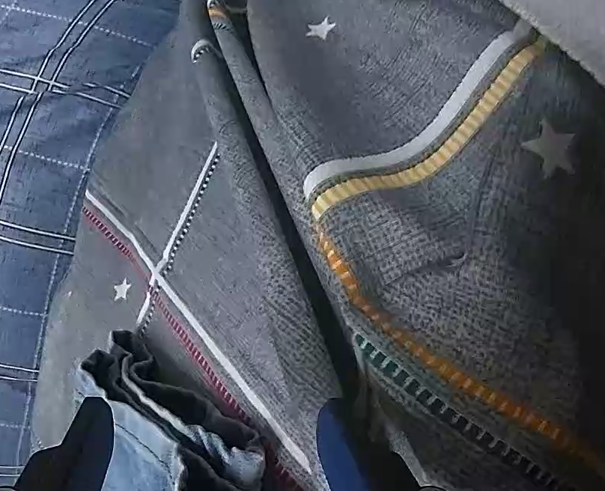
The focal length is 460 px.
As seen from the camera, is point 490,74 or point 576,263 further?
point 490,74

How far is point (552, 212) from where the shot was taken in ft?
0.417

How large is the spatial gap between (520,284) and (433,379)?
0.038 metres

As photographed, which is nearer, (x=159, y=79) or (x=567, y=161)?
(x=567, y=161)

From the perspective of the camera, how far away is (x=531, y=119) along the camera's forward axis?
14.0cm

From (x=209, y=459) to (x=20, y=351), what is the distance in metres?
0.346

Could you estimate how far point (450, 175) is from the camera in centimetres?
15.8

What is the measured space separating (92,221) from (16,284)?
13.3cm

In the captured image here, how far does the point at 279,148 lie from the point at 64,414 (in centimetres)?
28.2

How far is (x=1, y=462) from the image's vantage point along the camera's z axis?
1.400 ft

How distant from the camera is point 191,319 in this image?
24.1 centimetres

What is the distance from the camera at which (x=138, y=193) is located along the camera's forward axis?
32.2 cm

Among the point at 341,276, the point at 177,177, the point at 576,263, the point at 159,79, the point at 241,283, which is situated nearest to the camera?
the point at 576,263

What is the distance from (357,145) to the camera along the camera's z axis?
18.2cm

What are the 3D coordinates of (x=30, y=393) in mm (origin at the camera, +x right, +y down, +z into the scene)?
(-293, 161, 422)

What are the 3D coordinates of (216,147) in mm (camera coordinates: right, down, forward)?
(-48, -56, 256)

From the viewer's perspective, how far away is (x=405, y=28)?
0.189m

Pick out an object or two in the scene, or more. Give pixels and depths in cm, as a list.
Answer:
- jeans (202,477): 16.4 cm
